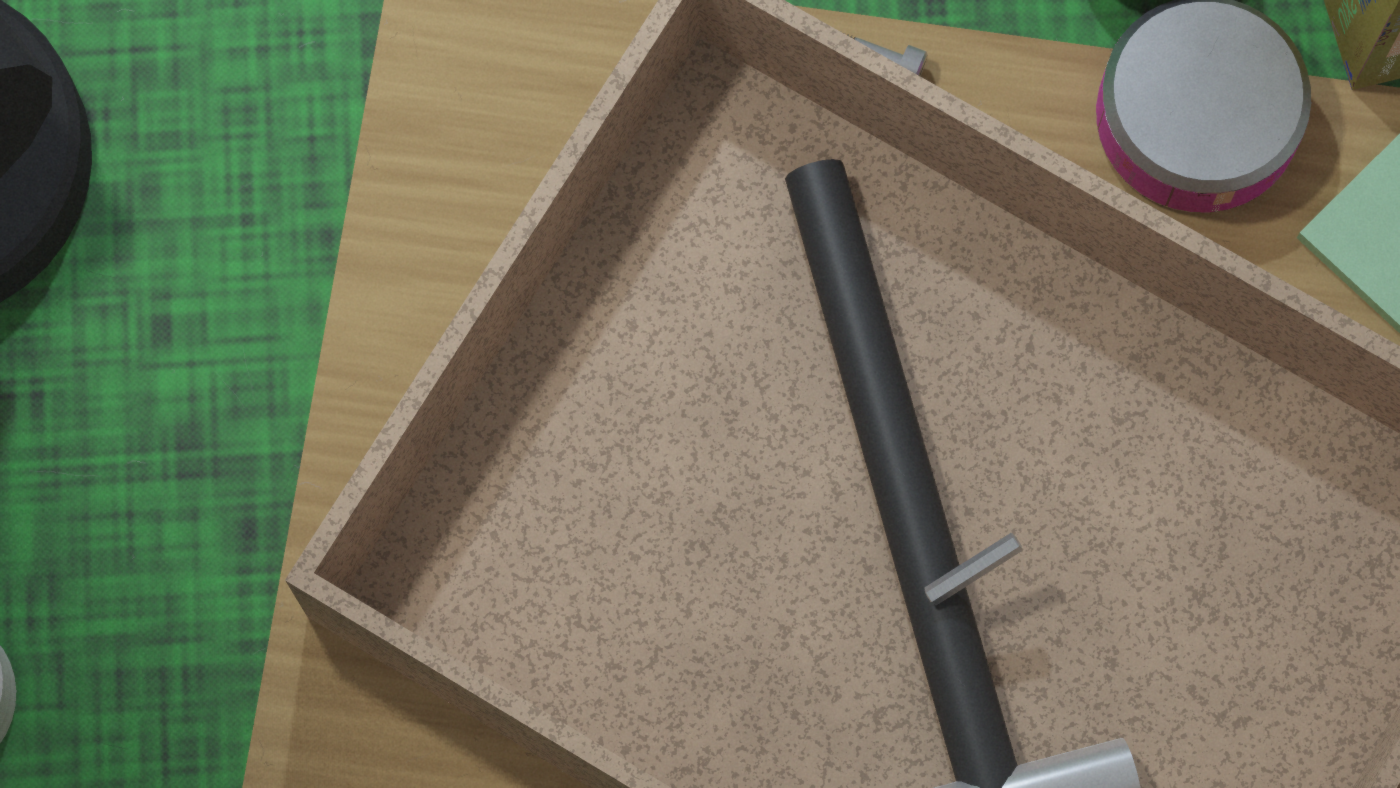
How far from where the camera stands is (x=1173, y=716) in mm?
1373

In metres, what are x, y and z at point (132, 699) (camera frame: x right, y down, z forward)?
(-0.227, 0.122, 1.381)

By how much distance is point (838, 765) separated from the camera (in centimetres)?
136.9

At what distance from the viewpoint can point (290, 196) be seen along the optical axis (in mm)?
1433

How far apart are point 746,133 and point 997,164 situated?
4.51 inches

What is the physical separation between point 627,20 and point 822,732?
312mm

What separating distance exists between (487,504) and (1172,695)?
285 mm

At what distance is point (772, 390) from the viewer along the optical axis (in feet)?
4.62

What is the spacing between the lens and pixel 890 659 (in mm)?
1380

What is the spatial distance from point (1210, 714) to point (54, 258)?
50.7 cm

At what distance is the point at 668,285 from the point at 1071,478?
183 millimetres

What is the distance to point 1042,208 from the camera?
1.40 meters

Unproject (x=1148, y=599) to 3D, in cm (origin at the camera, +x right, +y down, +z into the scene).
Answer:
(18.0, 8.2, 138.5)

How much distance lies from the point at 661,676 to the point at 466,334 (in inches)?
6.30

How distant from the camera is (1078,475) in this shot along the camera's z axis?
1.40m

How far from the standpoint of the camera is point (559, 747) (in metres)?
1.30

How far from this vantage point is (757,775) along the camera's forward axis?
1368 mm

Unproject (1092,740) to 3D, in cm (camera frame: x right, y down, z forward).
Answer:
(15.6, 13.8, 137.1)
